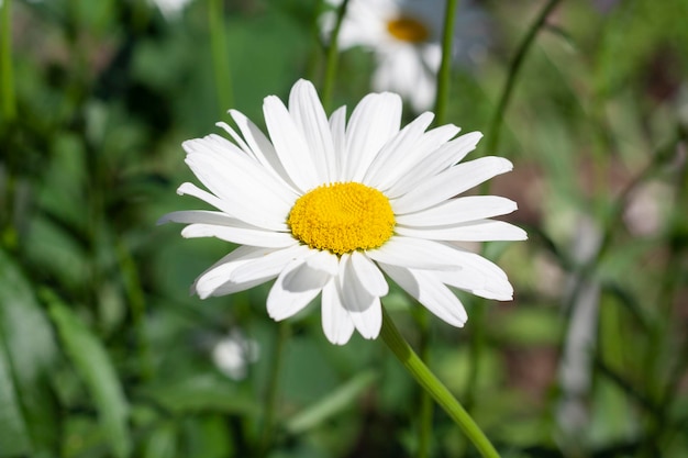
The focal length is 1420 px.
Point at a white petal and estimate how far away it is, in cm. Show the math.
Pixel: (467, 232)
Edges: (396, 232), (524, 232)
Apparent size = 524 - 396 = 128 px
Physical size ~ 2.4 cm
Depth = focal length * physical size / apparent size = 1420 * 2.4 / 128 = 26.6 cm
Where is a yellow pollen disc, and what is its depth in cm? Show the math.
Pixel: (342, 218)
Edges: (287, 219), (394, 218)
Apparent size = sqrt((394 - 287)**2 + (219 - 218)**2) = 107 px
Physical size ~ 2.0 cm
Depth = focal length * physical size / apparent size = 1420 * 2.0 / 107 = 26.5 cm
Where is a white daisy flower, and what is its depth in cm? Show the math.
Pixel: (347, 212)
Edges: (179, 189), (522, 235)
Apparent size = sqrt((522 - 179)**2 + (235 - 189)**2) = 346 px
Physical size ~ 6.5 cm
Depth = focal length * physical size / apparent size = 1420 * 6.5 / 346 = 26.7 cm
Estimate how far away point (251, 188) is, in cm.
27.4
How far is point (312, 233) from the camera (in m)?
0.265
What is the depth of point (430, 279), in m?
0.253
